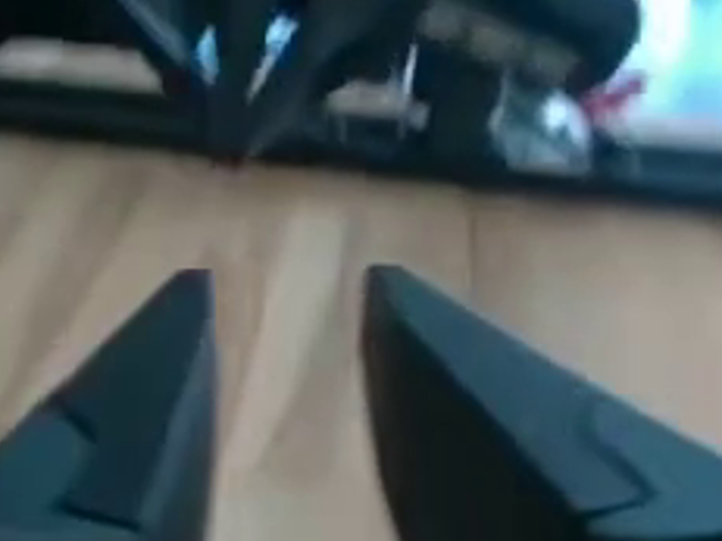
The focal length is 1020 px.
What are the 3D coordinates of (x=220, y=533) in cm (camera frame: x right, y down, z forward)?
(-5.0, 9.0, 36.4)

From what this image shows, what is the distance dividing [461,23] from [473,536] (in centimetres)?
24.8

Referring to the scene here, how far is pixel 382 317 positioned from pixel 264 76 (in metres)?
0.193

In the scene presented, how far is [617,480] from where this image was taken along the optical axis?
6.8 cm

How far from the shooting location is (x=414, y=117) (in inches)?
25.58

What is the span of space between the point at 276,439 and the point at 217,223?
0.601 feet

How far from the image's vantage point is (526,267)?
1.816 ft

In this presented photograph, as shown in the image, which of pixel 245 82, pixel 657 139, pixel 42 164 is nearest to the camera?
pixel 245 82

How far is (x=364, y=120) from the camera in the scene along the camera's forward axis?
657 mm

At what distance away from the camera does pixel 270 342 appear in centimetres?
46.8

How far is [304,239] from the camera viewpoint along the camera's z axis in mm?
555

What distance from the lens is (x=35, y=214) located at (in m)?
0.547

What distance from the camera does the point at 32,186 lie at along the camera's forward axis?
57.8 cm

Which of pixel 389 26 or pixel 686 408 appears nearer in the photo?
pixel 389 26

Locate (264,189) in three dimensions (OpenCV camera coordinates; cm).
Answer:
(-5.9, -4.9, 60.4)

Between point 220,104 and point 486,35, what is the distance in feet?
0.287

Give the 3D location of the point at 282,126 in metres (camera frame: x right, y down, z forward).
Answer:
(-0.023, -0.041, 0.285)

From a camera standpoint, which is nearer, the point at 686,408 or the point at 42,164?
the point at 686,408

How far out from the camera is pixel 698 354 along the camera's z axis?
50.0cm

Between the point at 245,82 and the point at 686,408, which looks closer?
the point at 245,82

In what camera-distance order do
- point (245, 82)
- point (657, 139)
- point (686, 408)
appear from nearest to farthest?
point (245, 82)
point (686, 408)
point (657, 139)

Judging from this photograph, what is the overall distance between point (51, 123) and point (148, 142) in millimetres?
65

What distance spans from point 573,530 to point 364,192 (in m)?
0.552
